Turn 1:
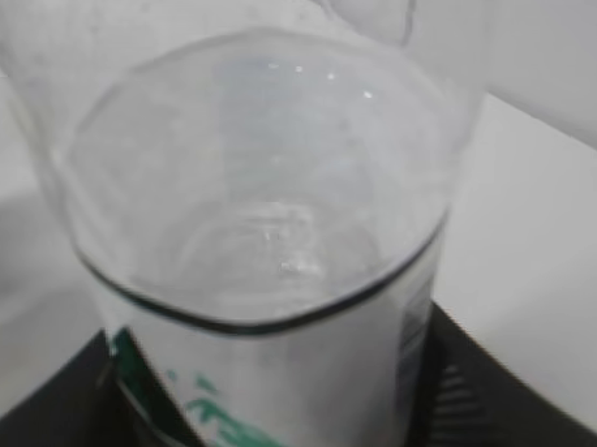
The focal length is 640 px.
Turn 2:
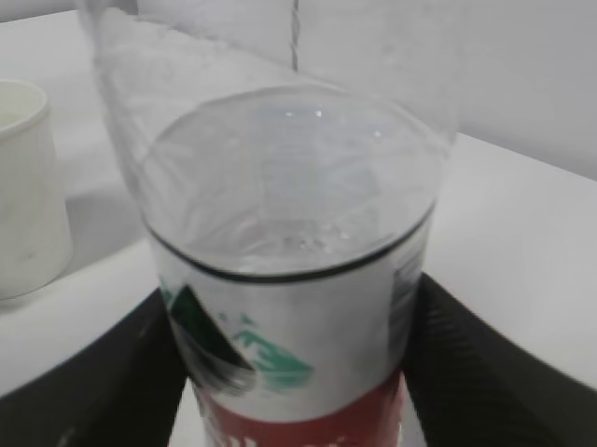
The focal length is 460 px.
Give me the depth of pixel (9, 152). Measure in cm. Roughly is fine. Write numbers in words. Twenty-three centimetres.
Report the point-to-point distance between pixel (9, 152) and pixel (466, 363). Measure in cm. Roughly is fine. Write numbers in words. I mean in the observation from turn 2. Twenty-three centimetres.
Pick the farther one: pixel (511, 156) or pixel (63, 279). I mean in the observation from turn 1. Pixel (511, 156).
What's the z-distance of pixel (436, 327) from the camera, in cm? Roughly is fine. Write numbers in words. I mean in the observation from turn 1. Ten centimetres.
